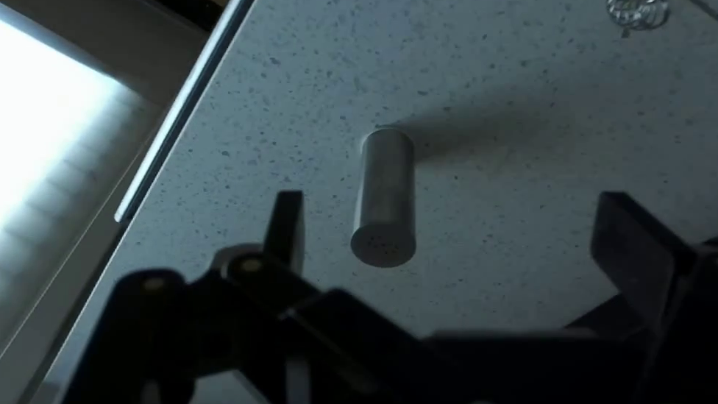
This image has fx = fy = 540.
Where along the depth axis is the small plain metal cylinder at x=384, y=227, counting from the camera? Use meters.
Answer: 0.256 meters
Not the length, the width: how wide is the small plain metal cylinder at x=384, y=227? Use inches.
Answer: 1.1 inches
